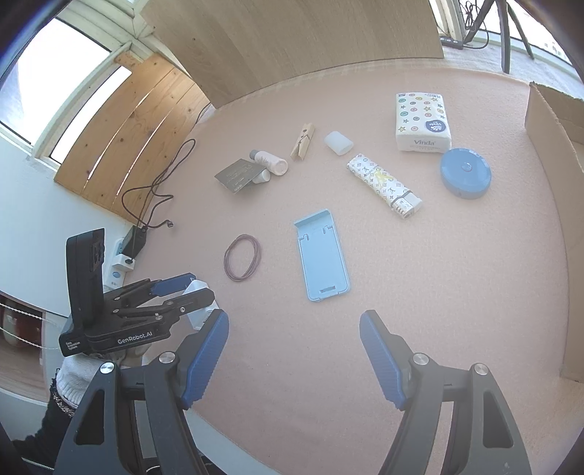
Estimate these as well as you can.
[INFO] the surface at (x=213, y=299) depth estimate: 221 mm
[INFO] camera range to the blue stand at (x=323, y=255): 191 mm
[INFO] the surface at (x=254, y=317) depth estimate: 210 mm
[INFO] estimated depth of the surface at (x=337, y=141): 219 mm
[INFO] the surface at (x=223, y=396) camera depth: 196 mm
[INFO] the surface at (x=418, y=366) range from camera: 66 mm
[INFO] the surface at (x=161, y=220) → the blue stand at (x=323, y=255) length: 365 mm
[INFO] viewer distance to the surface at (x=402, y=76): 221 mm
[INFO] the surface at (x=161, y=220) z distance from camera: 399 mm
